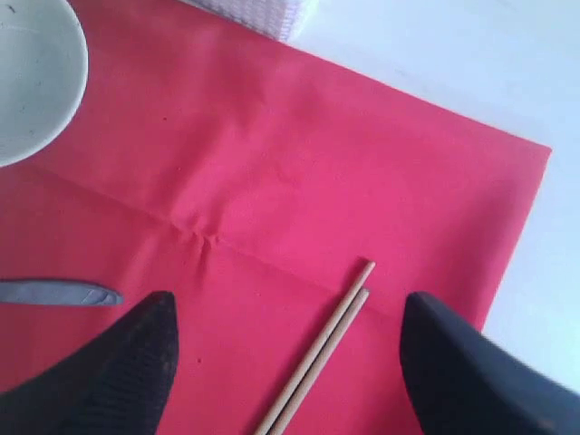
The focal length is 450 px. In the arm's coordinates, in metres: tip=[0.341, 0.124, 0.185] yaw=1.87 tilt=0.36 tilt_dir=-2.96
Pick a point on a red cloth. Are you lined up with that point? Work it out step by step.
Red cloth: at (228, 169)
Spot straight below the gripper: (272, 247)
Gap right in the picture ~ -0.032 m
Gap up in the picture ~ 0.055 m
Picture right, in the arm's axes = (cos(yaw), sin(yaw)) = (cos(1.87), sin(1.87)) = (-0.295, 0.956)
Picture up, in the arm's axes = (-sin(yaw), cos(yaw)) = (-0.956, -0.295)
Move = gap right * picture right + gap up * picture up = -0.032 * (-0.295, 0.956) + 0.055 * (-0.956, -0.295) = (-0.043, -0.047) m
New position = tip + move = (0.341, 0.124) + (-0.043, -0.047) = (0.298, 0.077) m
Distance to move = sqrt((-0.043)**2 + (-0.047)**2) = 0.064 m
Lined up (within 0.02 m)? 0.064 >= 0.02, so no
